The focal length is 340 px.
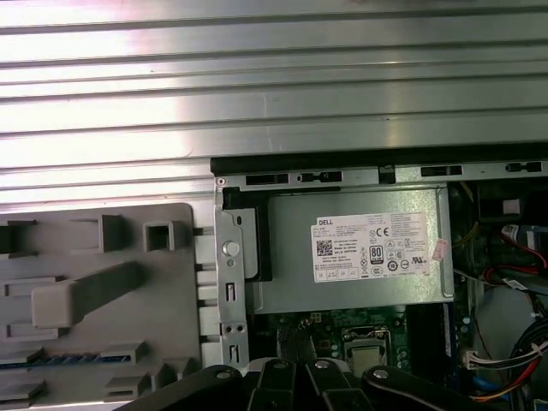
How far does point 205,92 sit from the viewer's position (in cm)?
38.2

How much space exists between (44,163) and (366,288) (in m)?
0.368

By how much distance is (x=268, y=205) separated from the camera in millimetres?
215

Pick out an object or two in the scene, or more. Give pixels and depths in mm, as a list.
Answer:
- grey holder tray [129,248]: 371 mm

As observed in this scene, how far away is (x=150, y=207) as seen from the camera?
374mm

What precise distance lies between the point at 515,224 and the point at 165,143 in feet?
1.194

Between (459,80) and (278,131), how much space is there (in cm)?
21.8

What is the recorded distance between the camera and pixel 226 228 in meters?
0.208

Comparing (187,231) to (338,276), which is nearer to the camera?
(338,276)

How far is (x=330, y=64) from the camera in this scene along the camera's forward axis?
0.386 m

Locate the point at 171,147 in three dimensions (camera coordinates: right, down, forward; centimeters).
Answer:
(-11.3, -7.0, 38.0)

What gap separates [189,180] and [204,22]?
18.1cm

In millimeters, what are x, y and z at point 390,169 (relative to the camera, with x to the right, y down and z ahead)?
(75, -26, 215)

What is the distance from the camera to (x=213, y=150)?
0.380 meters

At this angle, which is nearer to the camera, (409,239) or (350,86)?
(409,239)

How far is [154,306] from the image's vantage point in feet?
1.212

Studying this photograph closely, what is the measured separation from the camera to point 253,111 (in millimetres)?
382

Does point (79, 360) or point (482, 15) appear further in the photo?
point (482, 15)
